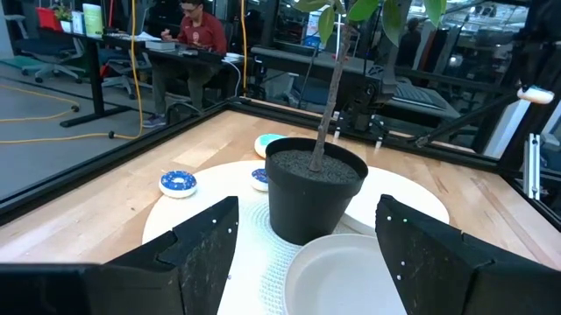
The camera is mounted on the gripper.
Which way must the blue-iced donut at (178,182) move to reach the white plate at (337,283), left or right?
right
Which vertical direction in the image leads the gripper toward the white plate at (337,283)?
down
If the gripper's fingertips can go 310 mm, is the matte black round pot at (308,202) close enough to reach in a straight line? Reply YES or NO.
YES
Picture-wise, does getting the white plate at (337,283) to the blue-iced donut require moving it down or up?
up
